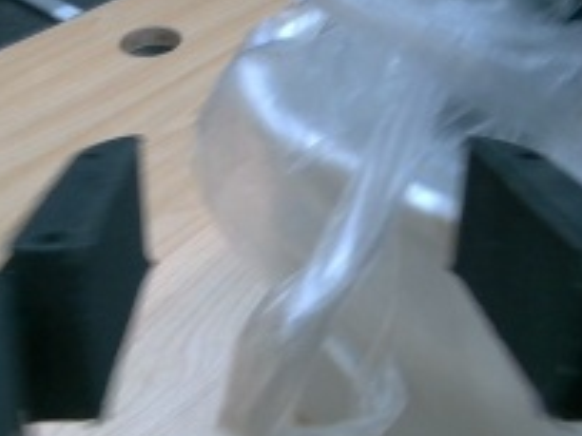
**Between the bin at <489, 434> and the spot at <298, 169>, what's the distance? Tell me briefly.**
Taking depth into account, the bin at <489, 434> and the spot at <298, 169> are 96 millimetres apart.

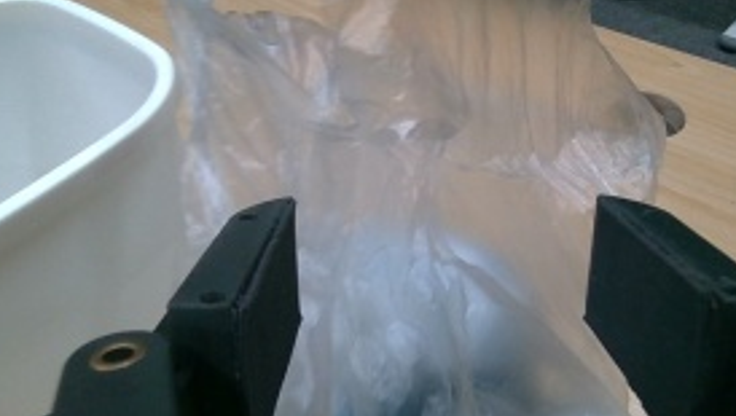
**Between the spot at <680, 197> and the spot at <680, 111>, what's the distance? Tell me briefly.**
Taking depth into account, the spot at <680, 197> and the spot at <680, 111> are 81 millimetres apart.

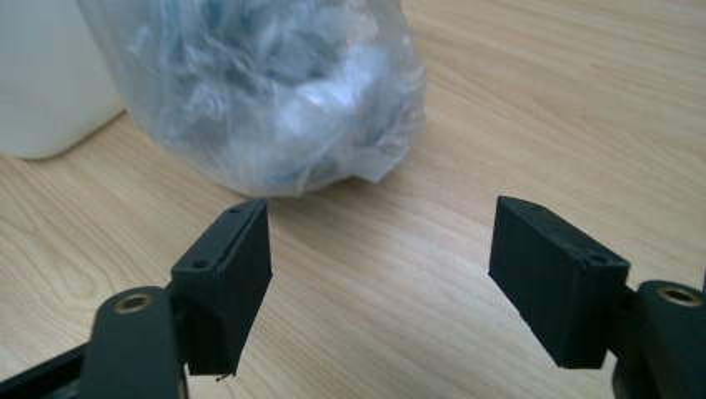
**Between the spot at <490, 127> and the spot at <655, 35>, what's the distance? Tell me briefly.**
Taking depth into account, the spot at <490, 127> and the spot at <655, 35> are 167 millimetres apart.

